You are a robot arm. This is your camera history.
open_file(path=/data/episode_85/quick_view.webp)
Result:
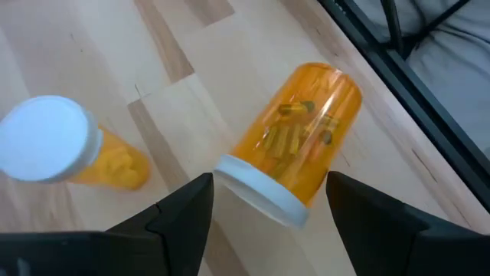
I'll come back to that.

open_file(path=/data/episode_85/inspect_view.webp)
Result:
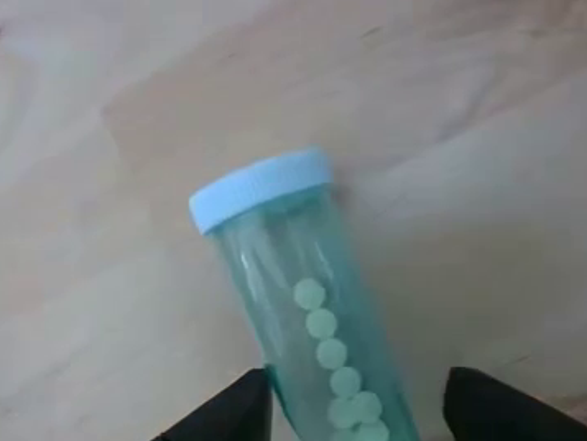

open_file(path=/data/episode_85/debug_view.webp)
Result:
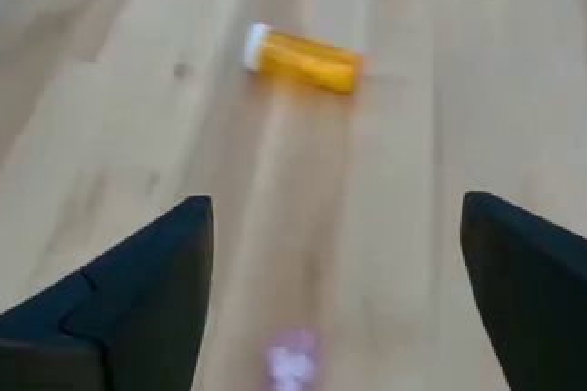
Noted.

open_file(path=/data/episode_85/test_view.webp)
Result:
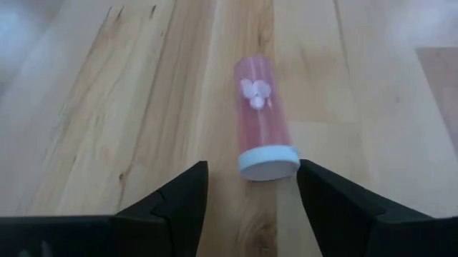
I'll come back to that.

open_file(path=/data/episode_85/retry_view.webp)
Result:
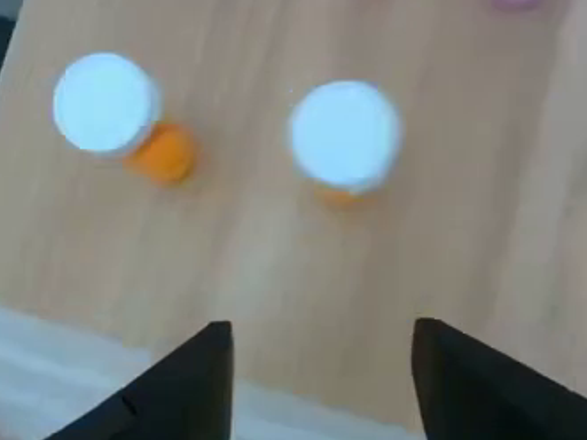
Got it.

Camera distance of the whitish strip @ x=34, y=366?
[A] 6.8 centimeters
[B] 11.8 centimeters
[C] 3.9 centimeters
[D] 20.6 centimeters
[D]
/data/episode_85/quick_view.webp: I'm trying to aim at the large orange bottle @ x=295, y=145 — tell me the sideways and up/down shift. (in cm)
0.9 centimeters right; 1.9 centimeters up.
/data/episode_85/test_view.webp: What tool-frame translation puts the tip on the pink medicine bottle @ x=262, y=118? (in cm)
0.6 centimeters right; 2.0 centimeters up; 2.1 centimeters forward.
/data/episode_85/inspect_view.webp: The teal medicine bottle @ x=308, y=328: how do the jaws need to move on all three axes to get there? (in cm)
1.1 centimeters left; 1.6 centimeters up; 0.3 centimeters back.
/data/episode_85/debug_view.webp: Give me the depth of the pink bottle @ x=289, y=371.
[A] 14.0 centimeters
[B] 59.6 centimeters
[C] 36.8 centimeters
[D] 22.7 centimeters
[D]
